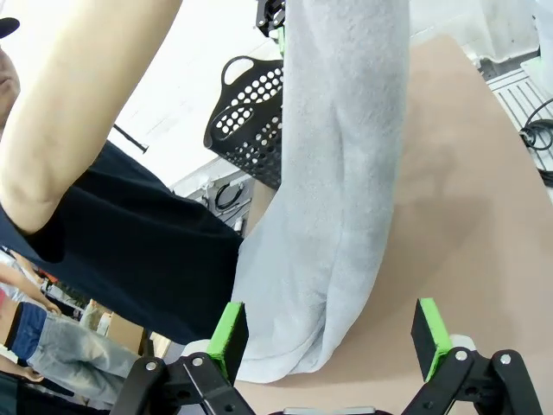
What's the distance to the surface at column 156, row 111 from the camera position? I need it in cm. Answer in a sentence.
The depth of the surface at column 156, row 111 is 203.0 centimeters.
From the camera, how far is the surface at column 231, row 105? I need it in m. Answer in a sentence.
The surface at column 231, row 105 is at a depth of 0.703 meters.
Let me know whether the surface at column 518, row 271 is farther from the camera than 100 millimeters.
Yes
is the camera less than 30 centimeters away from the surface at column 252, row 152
No
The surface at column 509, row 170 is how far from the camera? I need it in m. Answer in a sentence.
In camera coordinates, the surface at column 509, row 170 has a depth of 0.373 meters.
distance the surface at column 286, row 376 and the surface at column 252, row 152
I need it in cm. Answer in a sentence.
Measured point to point, the surface at column 286, row 376 and the surface at column 252, row 152 are 39.1 centimeters apart.
